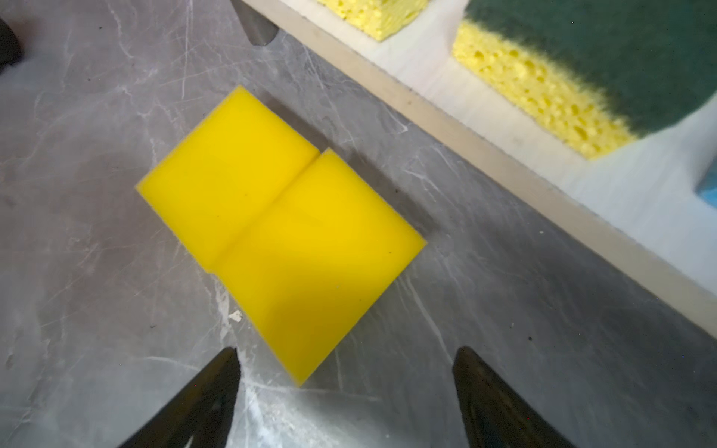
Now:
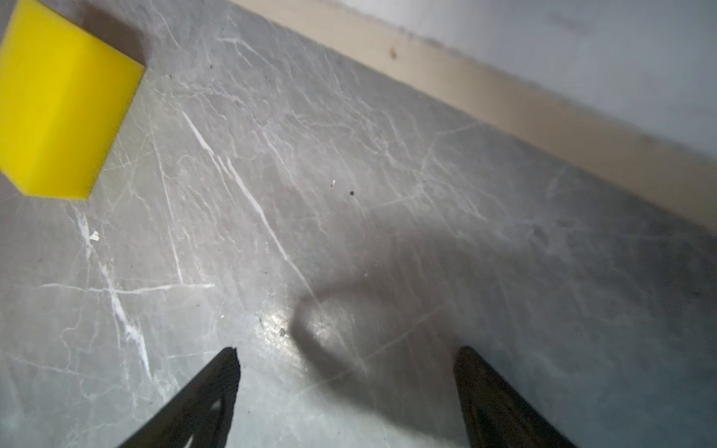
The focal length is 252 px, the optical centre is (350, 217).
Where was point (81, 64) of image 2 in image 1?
[301, 169]
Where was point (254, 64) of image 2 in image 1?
[440, 202]
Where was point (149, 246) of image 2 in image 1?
hidden
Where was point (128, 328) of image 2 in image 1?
[262, 431]
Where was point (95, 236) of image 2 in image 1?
[237, 316]
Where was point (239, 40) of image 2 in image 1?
[426, 179]
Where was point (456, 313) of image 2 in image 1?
out of view
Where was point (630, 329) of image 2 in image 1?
out of view
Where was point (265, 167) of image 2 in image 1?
[446, 294]
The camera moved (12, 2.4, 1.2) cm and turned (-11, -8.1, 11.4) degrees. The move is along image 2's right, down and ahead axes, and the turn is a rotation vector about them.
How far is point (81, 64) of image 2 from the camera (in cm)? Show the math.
Same point in image 1: (301, 169)
Lens distortion: small, but non-square pixels can throw off triangulation
Depth by eye: about 12.5 cm
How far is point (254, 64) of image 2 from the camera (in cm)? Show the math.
Same point in image 1: (440, 202)
Lens distortion: small, but non-square pixels can throw off triangulation
Depth by eye: about 12.9 cm
